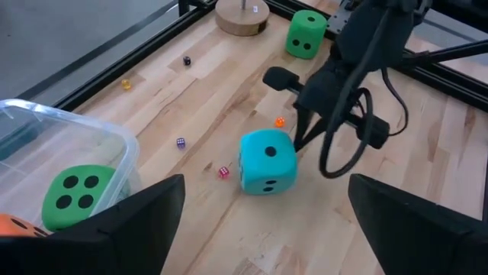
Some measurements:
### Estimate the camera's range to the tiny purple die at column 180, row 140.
43.6 cm

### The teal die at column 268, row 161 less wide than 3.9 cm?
no

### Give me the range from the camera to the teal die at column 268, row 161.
35.5 cm

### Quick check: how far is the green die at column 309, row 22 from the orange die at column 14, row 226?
58.3 cm

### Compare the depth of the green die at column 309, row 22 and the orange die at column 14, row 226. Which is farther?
the green die

